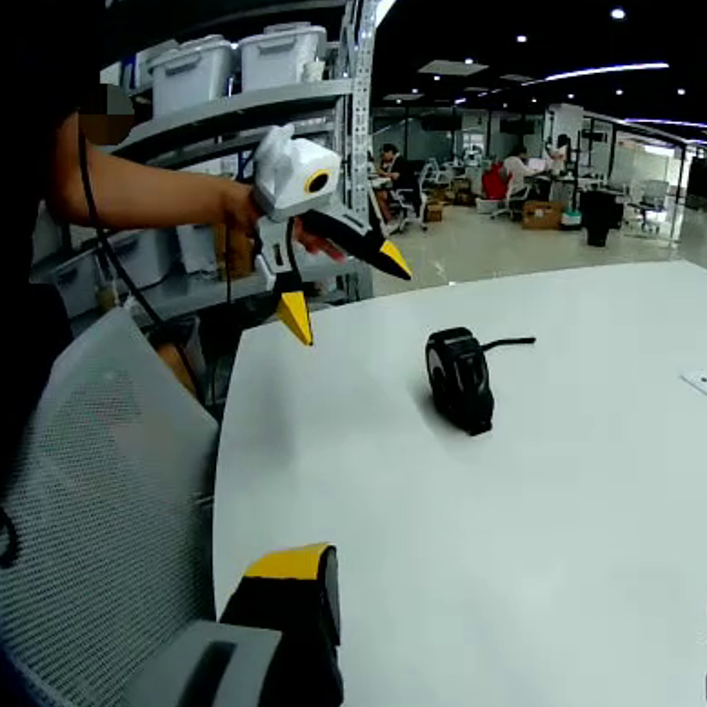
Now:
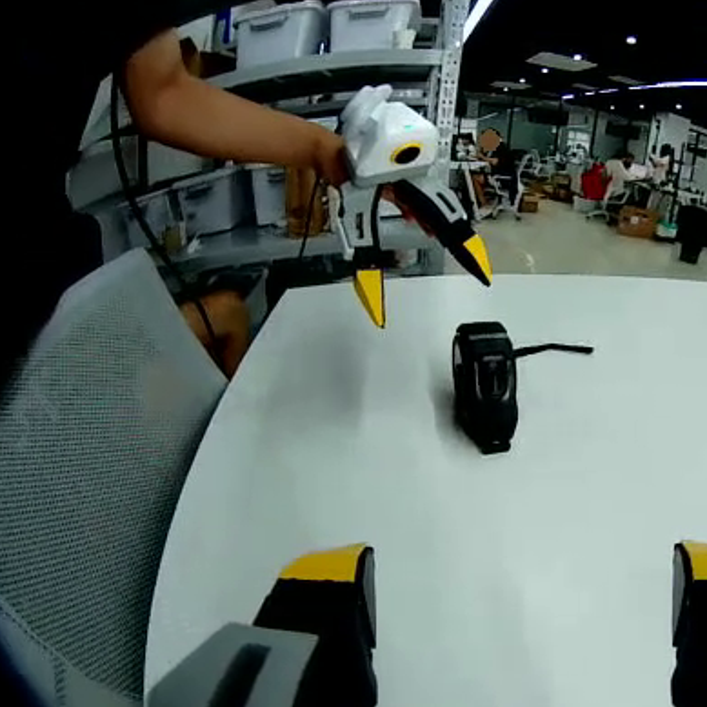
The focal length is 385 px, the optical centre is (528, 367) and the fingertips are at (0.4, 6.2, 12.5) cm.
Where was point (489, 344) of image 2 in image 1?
[462, 345]
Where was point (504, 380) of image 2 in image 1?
[480, 372]
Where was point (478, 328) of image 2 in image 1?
[449, 333]
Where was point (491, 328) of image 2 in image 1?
[459, 332]
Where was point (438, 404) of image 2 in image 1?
[421, 406]
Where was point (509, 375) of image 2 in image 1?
[482, 367]
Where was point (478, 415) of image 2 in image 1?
[462, 404]
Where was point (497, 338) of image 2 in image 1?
[466, 340]
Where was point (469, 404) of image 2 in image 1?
[453, 397]
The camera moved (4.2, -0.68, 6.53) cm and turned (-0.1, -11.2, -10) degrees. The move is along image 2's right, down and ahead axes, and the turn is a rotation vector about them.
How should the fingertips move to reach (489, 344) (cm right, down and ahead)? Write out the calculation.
Same point in image 1: (462, 345)
Lens distortion: small
With the camera's turn undone = (462, 345) rotated by (0.1, 11.2, 10) degrees = (542, 340)
Parallax in x = 542 - 489 = 53 px
Pixels from centre = 542 - 528 = 14 px
Depth = (focal length * move right - pixels from centre * move ahead) / parallax = (385 * 4.2 - 14 * 6.53) / 53 = (1617 - 91.42) / 53 = 1525.58 / 53 = 28.8 cm
Right of the camera = (x - centre x) * depth / focal length = (489 - 528) * 28.8 / 385 = -2.9 cm
Down from the camera = (y - centre y) * depth / focal length = (344 - 367) * 28.8 / 385 = -1.7 cm
Offset = (right, down, depth) - fingertips = (-2.9, -1.7, 28.8) - (0.4, 6.2, 12.5) = (-3.3, -7.9, 16.3) cm
Would the fingertips close on that exact spot? no
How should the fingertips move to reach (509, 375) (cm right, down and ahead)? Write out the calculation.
Same point in image 1: (482, 367)
Lens distortion: small
With the camera's turn undone = (482, 367) rotated by (0.1, 11.2, 10) degrees = (558, 365)
Parallax in x = 558 - 509 = 49 px
Pixels from centre = 558 - 528 = 30 px
Depth = (focal length * move right - pixels from centre * move ahead) / parallax = (385 * 4.2 - 30 * 6.53) / 49 = (1617 - 195.9) / 49 = 1421.1 / 49 = 29.0 cm
Right of the camera = (x - centre x) * depth / focal length = (509 - 528) * 29.0 / 385 = -1.4 cm
Down from the camera = (y - centre y) * depth / focal length = (375 - 367) * 29.0 / 385 = 0.6 cm
Offset = (right, down, depth) - fingertips = (-1.4, 0.6, 29.0) - (0.4, 6.2, 12.5) = (-1.8, -5.6, 16.5) cm
Would the fingertips close on that exact spot? no
